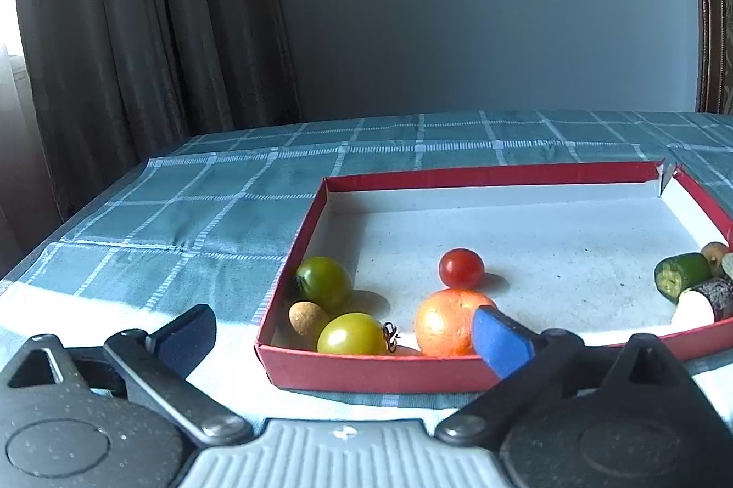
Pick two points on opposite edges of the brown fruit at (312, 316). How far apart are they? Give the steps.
Physical span ≈ 1.9 cm
Endpoints: (296, 333), (321, 307)
Span in pixels = √((321 - 296)² + (333 - 307)²) = 36 px
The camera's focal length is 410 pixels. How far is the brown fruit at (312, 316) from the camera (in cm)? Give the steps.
Distance = focal length × physical span / span in pixels = 410 × 1.9 / 36 = 21.6 cm
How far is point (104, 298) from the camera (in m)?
0.277
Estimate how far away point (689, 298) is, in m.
0.158
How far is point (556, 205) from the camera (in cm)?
30.6
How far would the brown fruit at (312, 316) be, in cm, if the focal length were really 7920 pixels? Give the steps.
Distance = focal length × physical span / span in pixels = 7920 × 1.9 / 36 = 418.0 cm
